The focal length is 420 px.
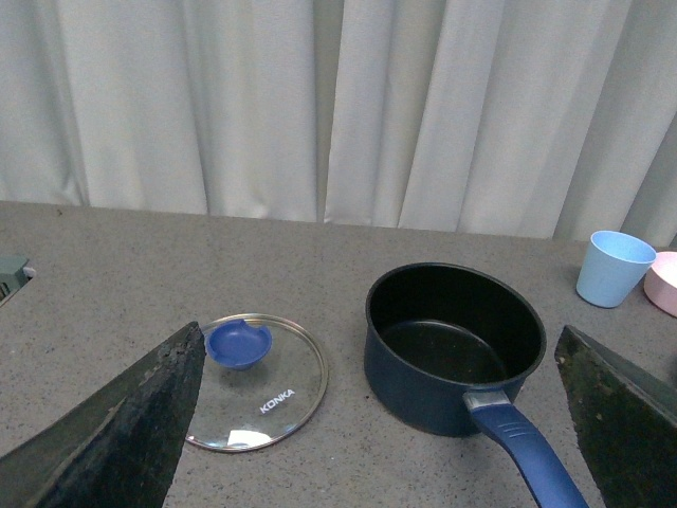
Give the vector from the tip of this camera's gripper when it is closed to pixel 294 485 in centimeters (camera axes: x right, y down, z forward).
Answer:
(-4.6, 16.5, 24.1)

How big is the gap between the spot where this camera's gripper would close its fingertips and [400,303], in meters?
0.388

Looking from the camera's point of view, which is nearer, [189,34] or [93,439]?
[93,439]

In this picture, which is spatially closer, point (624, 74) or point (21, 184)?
point (624, 74)

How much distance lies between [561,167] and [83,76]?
726 millimetres

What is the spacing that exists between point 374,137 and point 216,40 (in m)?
0.256

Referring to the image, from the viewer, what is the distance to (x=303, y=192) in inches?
26.86

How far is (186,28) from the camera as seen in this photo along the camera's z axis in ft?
1.872

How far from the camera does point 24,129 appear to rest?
647mm

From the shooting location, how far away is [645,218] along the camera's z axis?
71.2cm

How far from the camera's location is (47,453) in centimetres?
6.1

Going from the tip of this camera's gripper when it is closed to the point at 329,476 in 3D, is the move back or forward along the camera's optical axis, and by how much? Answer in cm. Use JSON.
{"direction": "forward", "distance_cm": 24.9}

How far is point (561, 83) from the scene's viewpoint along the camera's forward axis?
1.902 feet

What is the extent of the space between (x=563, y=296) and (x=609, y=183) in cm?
23.0

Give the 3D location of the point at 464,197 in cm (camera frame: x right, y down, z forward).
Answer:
(20.9, -10.4, 69.4)

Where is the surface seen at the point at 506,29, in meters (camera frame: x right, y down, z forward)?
(0.223, -0.308, 0.556)

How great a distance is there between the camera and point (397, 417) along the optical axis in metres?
0.403

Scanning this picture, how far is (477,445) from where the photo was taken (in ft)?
1.258

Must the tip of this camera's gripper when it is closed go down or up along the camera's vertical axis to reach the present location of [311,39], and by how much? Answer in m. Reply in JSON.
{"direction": "up", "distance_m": 0.314}

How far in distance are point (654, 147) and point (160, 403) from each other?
2.533ft

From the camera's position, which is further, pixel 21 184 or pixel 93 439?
pixel 21 184

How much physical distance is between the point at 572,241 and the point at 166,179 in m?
0.690

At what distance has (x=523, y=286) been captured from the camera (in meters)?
0.606

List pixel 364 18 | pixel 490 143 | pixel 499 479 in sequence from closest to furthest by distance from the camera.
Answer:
pixel 499 479 < pixel 364 18 < pixel 490 143

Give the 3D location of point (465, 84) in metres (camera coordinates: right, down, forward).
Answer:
(0.174, -0.241, 0.572)

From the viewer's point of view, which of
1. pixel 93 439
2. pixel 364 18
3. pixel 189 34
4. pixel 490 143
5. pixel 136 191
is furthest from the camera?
pixel 136 191

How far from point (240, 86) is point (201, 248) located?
0.792ft
